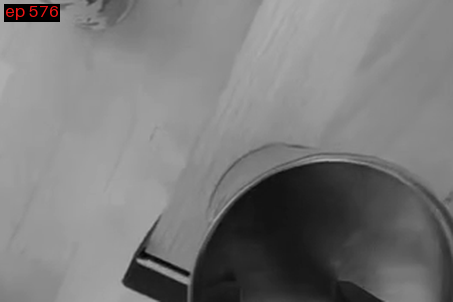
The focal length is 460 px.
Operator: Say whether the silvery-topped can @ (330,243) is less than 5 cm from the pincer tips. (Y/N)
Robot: Y
